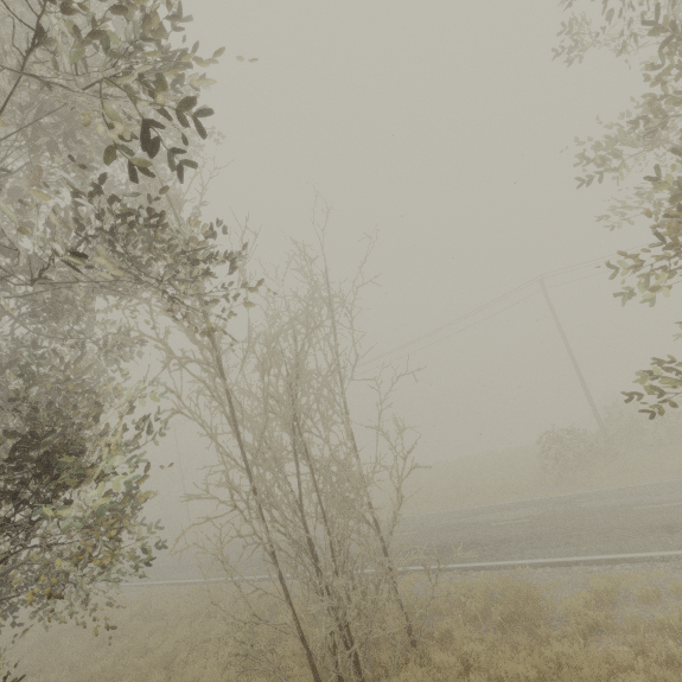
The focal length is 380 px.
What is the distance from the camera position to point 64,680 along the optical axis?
1159cm

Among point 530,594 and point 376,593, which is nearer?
point 376,593

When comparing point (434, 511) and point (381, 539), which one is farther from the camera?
point (434, 511)

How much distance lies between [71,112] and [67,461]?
4.60 meters

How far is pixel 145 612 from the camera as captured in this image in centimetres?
1672

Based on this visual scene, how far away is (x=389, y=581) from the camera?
8.20m

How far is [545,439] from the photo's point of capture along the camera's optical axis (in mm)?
21284

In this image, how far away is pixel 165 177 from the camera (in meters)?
10.8

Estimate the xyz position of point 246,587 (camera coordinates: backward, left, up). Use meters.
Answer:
(-16.97, 4.33, -11.29)

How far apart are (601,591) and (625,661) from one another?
1.90 m

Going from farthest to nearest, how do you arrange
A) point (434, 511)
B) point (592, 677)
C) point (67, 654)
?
point (434, 511)
point (67, 654)
point (592, 677)

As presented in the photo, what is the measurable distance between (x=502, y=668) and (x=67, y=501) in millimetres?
8163

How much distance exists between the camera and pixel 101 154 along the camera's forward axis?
23.5 ft

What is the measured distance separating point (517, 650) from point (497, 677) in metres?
1.10

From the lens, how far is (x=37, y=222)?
3.40m

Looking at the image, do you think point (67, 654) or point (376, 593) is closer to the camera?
point (376, 593)

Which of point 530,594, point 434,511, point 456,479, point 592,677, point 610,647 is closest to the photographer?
point 592,677

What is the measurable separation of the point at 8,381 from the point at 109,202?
344 centimetres

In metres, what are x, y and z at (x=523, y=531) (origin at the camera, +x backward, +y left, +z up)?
(-13.83, -6.76, -7.09)

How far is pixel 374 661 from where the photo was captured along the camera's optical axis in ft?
29.1

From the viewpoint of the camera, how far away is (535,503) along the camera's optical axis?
1700 centimetres
